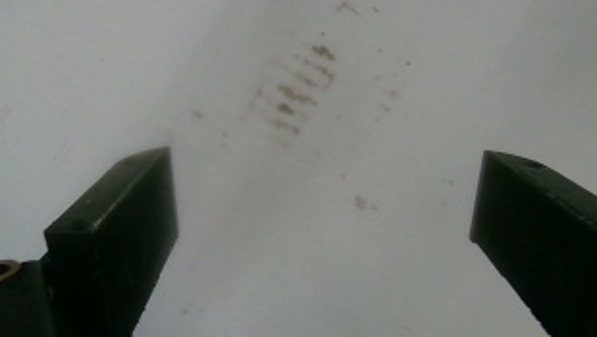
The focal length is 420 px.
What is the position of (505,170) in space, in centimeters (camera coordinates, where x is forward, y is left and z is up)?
(9.2, -4.5, 0.0)

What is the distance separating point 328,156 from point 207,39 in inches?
4.52

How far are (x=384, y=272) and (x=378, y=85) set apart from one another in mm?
124

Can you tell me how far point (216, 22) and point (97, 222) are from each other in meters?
0.238

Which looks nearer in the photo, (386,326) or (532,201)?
(532,201)

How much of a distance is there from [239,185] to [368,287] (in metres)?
0.111

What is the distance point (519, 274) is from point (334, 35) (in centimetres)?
21.9

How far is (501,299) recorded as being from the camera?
0.922ft

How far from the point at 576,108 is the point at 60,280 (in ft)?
0.995

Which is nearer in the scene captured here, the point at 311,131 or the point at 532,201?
the point at 532,201

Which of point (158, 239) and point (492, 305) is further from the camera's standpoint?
point (492, 305)

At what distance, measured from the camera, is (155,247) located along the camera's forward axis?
9.2 centimetres

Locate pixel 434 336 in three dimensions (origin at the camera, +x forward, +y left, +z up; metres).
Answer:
(0.284, -0.090, -0.112)

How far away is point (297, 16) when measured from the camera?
27.7cm

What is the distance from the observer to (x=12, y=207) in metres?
0.294

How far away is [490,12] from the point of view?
0.271 meters

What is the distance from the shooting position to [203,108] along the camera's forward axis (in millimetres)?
284

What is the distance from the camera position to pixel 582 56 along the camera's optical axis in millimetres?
270

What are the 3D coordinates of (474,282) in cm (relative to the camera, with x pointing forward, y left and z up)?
(28.1, -11.6, -7.5)

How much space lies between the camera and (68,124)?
28.9 centimetres

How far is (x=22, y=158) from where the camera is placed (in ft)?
0.959
